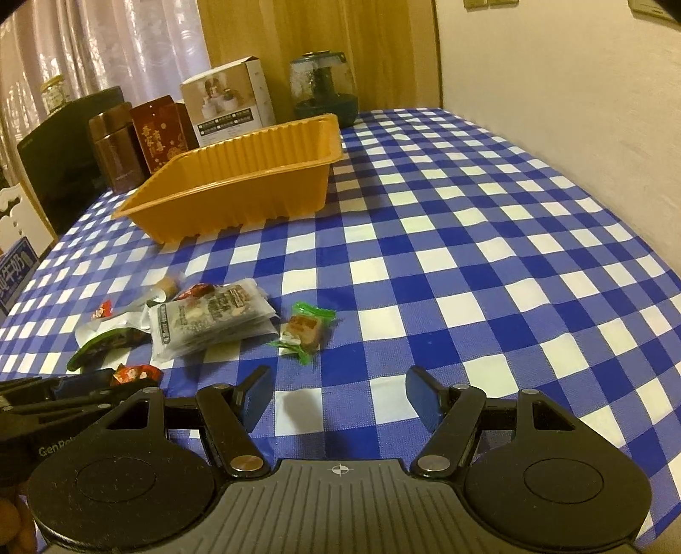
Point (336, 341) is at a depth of 20.3 centimetres.
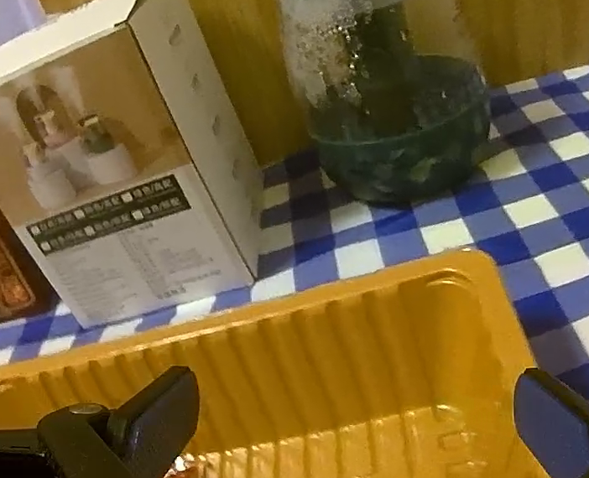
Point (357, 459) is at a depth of 27.1 centimetres.
